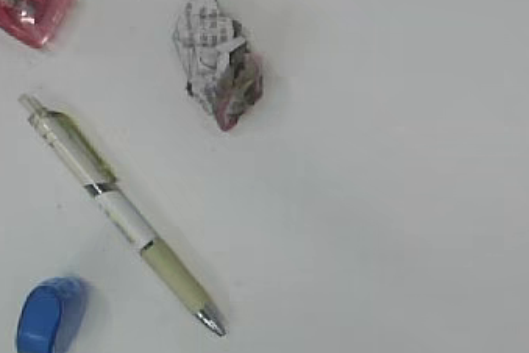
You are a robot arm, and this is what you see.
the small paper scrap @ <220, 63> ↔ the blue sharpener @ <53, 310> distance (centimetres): 13.6
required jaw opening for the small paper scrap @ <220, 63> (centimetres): 3.4
